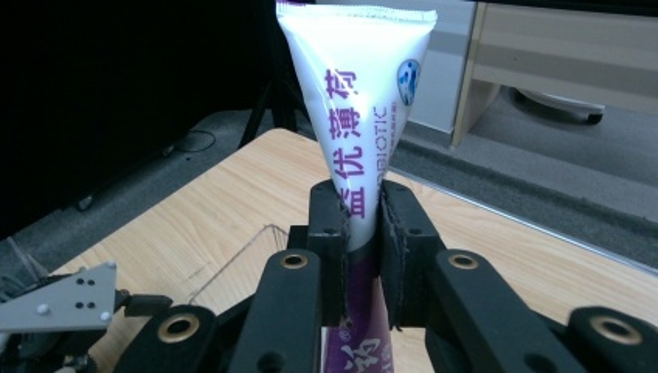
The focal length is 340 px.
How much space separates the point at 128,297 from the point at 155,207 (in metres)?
0.178

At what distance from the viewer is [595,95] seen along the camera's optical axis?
43.01 inches

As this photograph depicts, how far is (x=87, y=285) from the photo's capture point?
24.7 centimetres

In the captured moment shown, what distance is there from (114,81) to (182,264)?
1.139 m

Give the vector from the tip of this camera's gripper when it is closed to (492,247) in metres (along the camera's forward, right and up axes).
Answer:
(0.274, 0.180, -0.064)

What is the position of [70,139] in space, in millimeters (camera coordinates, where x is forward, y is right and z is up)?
(1195, -921, 168)

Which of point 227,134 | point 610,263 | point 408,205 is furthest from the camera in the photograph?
point 227,134

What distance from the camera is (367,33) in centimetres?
7.4

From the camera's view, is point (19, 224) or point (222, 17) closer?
point (19, 224)

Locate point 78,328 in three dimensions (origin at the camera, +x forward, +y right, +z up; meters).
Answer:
(0.224, -0.167, -0.095)

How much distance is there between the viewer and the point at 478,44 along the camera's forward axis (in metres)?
1.199

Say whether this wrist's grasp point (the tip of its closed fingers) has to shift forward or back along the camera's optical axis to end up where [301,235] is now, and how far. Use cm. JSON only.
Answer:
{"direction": "back", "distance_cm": 2.5}

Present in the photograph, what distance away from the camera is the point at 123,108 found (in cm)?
130.0

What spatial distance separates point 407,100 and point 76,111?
4.723 ft

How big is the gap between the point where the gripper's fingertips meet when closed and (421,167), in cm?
138.8

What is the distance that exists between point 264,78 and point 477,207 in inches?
62.19

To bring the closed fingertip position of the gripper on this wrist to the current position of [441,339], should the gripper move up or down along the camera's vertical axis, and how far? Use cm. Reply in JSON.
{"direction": "down", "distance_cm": 2.4}

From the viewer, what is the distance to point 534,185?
51.06 inches

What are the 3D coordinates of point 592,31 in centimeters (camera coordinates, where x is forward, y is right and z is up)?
(100.4, 79.0, 46.2)

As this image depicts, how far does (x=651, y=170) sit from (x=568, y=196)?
1.265 ft

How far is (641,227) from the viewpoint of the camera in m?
1.125

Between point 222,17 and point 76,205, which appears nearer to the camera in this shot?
point 76,205

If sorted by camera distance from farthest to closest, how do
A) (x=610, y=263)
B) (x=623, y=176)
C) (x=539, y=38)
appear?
1. (x=623, y=176)
2. (x=539, y=38)
3. (x=610, y=263)

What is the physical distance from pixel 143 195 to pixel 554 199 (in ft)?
5.349

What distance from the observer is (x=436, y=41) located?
4.154 feet

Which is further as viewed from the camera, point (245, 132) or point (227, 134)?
point (227, 134)

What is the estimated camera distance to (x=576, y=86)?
110.7 centimetres
